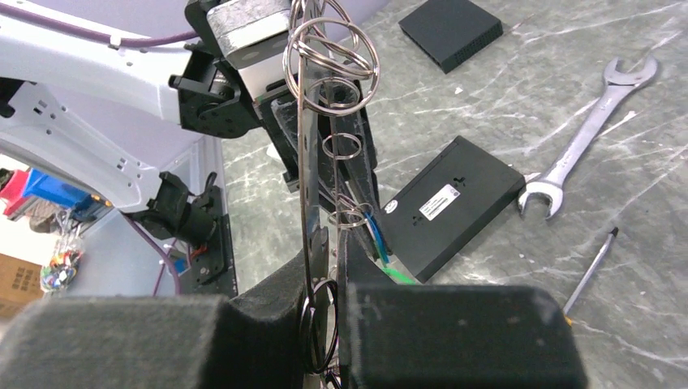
Query: Tell me the actual length of the black box at pixel (457,194). Measure in m. Format: JSON
Result: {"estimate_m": 0.157}
Query: How far should the jaws open to grab the black box at pixel (457,194), in m? Format: JSON
Result: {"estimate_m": 0.102}
Query: Estimate the real-world distance between the yellow-and-black screwdriver at pixel (615,231) and the black box at pixel (457,194). Measure in m. Format: JSON
Result: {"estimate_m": 0.149}
Query: Give the depth of the silver spanner at pixel (622,83) relative to the camera. Measure in m. Format: JSON
Result: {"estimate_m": 0.382}
Query: Which one's further back, the yellow-and-black screwdriver or the black box at pixel (457,194)? Format: JSON
Result: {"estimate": "black box"}
